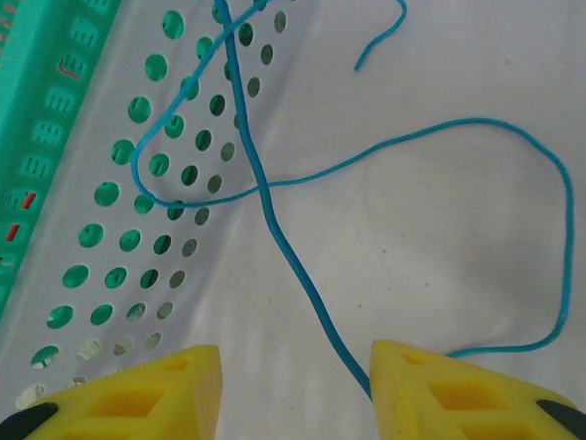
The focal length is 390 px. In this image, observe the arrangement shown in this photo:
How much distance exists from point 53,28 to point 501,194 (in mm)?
143

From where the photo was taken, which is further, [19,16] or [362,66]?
[362,66]

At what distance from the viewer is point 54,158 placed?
0.107m

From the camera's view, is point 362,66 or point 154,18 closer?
point 154,18

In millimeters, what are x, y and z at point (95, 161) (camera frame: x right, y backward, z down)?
(-60, -118, -18)

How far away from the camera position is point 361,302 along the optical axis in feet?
0.496

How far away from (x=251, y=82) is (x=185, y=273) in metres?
0.086

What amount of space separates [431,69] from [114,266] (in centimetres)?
14.0

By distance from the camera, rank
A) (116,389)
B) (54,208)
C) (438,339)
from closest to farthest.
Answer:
1. (116,389)
2. (54,208)
3. (438,339)

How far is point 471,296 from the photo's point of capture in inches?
5.28

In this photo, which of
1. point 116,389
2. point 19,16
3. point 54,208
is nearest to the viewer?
point 116,389

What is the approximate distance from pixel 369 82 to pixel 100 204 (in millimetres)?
114

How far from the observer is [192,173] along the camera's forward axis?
0.510 feet

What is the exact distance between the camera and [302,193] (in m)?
0.168

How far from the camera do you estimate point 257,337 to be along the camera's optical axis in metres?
0.169

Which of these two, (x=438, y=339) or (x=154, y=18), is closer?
(x=154, y=18)

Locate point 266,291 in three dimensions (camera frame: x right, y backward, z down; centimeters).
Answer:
(-1.2, -17.0, 3.1)

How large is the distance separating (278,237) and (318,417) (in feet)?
0.241

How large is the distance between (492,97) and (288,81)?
8.6 cm

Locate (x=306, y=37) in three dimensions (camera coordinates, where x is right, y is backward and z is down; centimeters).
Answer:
(0.6, -17.6, -8.4)

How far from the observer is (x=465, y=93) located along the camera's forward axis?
0.143 m

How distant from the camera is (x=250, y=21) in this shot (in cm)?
14.9

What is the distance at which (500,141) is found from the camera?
5.36 inches
